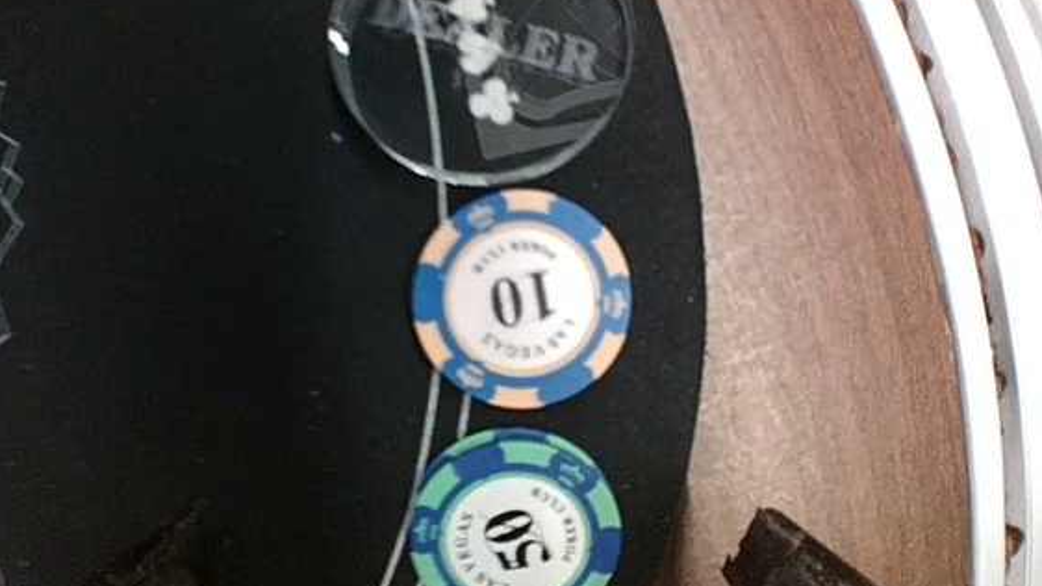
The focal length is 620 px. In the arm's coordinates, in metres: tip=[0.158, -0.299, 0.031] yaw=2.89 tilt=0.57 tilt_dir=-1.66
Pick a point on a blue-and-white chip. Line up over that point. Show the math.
Blue-and-white chip: at (523, 292)
Where the gripper would land: (488, 526)
Offset right in the image ≈ 0.006 m
Offset up in the image ≈ 0.045 m
Image right, in the arm's axes = (cos(yaw), sin(yaw)) = (cos(2.89), sin(2.89)) = (-0.969, 0.249)
Image up, in the arm's axes = (-sin(yaw), cos(yaw)) = (-0.249, -0.969)
Move = offset right × image right + offset up × image up = 0.006 × (-0.969, 0.249) + 0.045 × (-0.249, -0.969) = (-0.017, -0.042) m
Goal = tip + move = (0.158, -0.299) + (-0.017, -0.042) = (0.141, -0.341) m
Length of the move = √((-0.017)² + (-0.042)²) = 0.045 m
Lined up before the move (within 0.02 m)? 0.045 ≥ 0.02, so no
